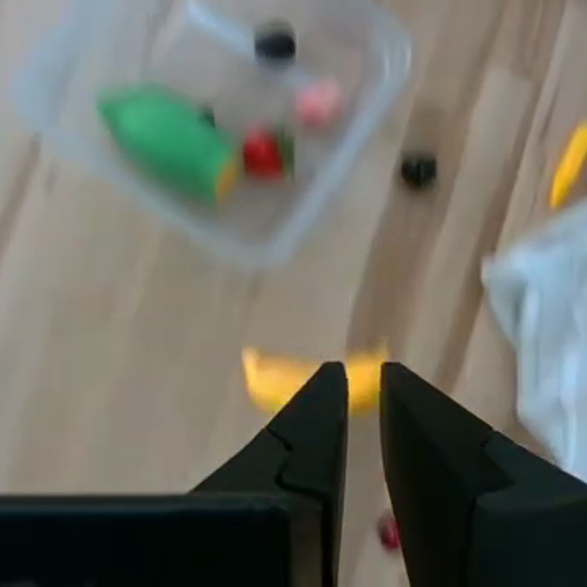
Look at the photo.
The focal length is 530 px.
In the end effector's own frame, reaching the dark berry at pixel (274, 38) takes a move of 4.3 centimeters left, 9.8 centimeters up and 28.4 centimeters forward.
